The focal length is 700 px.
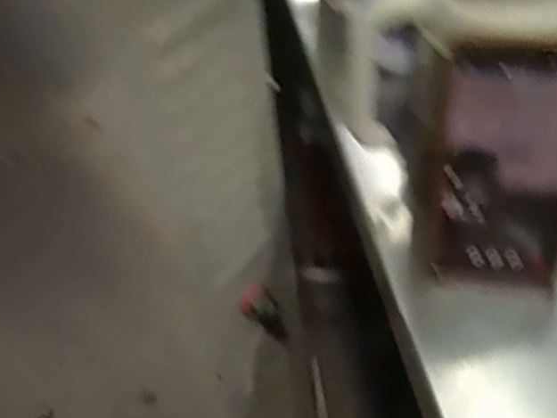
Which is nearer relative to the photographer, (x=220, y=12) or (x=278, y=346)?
(x=220, y=12)

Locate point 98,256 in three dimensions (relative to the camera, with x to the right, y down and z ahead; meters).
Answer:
(-0.147, 0.038, 0.577)

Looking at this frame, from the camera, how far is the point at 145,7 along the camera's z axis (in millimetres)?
448

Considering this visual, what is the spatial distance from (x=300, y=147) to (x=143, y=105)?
643 mm

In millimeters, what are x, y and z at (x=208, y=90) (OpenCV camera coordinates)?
(-53, -90, 530)

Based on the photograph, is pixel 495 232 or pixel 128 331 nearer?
pixel 495 232

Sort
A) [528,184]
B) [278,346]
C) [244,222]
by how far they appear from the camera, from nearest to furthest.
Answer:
[528,184]
[244,222]
[278,346]

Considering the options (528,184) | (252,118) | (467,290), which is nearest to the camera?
(528,184)

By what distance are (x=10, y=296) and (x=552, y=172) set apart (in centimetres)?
43.8

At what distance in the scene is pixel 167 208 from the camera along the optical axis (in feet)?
1.879

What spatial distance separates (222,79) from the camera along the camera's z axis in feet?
1.747

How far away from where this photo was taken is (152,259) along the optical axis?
60.2 centimetres

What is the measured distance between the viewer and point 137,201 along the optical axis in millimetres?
552

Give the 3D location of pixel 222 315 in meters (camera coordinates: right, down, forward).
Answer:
(-0.056, 0.107, 0.704)

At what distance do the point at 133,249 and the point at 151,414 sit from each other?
28.2cm

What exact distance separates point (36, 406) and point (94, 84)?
0.395 metres

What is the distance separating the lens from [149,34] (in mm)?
461

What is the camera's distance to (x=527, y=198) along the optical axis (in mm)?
397

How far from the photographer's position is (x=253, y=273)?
0.706 meters

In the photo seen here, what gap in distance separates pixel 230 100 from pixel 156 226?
122 millimetres

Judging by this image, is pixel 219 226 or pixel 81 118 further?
pixel 219 226

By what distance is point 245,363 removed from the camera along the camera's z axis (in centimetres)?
80.0

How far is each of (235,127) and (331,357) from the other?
686 mm
